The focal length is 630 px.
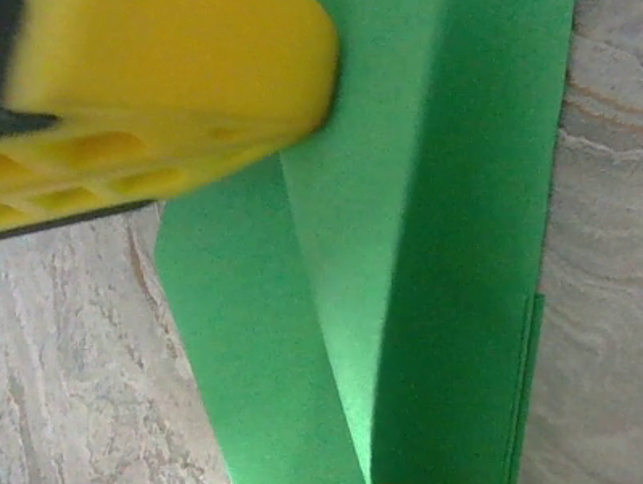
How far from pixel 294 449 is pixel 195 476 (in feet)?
0.092

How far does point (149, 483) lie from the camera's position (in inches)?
5.25

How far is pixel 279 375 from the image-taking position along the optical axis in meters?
0.115

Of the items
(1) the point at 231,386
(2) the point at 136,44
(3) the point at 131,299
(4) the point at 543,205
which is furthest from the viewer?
(3) the point at 131,299

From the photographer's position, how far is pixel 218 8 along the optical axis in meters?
0.073

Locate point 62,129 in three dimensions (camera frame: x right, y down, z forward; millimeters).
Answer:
(-26, -11, 66)

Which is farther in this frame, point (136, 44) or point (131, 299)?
point (131, 299)

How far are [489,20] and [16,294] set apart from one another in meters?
0.156

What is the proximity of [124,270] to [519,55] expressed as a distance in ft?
0.349

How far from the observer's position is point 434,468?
9.0 centimetres

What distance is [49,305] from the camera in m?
0.178

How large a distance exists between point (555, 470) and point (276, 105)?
0.061 m

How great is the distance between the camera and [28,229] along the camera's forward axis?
0.342ft

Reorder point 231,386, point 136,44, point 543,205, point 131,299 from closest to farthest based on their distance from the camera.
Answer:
1. point 136,44
2. point 543,205
3. point 231,386
4. point 131,299

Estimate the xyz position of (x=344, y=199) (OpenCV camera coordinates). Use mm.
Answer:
(4, -6, 98)

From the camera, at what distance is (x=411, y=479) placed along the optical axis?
0.298ft

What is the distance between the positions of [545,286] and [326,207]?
1.39 inches

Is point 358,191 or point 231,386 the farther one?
point 231,386

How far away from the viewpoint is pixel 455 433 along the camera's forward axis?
9.0 centimetres

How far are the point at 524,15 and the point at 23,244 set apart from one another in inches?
6.29

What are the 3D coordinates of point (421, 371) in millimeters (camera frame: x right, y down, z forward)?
(15, 20, 93)

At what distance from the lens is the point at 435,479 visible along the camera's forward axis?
0.089 meters
